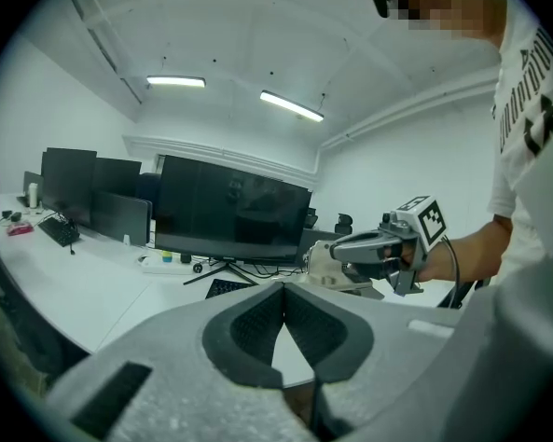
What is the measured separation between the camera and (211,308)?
0.214ft

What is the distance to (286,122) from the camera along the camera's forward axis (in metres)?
3.117

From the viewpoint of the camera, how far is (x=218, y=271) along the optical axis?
61.4 centimetres

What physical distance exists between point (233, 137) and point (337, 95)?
2.482 metres

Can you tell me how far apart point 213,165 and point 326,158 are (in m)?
3.762

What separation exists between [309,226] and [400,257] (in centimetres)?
318.1

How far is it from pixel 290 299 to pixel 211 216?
497 mm

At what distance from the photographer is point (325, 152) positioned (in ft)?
11.715

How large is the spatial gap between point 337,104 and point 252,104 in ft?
6.215

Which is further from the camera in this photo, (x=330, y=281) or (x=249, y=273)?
(x=249, y=273)

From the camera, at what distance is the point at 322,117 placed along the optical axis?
7.046ft

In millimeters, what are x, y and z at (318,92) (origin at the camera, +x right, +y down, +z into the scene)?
(799, -2504, 2074)

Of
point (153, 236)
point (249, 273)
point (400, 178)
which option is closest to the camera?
point (249, 273)

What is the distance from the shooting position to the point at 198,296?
17.25 inches

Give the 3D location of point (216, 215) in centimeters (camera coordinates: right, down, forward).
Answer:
(-22.9, -1.9, 52.1)

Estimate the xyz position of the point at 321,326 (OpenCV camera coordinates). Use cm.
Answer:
(2.3, 5.8, 6.4)

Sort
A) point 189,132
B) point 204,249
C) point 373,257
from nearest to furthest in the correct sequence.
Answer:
point 373,257 → point 204,249 → point 189,132

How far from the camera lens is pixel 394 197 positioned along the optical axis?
1.815m

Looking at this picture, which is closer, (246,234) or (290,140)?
(246,234)

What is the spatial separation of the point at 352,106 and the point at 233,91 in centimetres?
255.2

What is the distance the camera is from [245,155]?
3141 mm

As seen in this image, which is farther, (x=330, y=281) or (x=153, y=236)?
(x=153, y=236)

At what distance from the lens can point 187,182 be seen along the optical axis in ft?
1.513
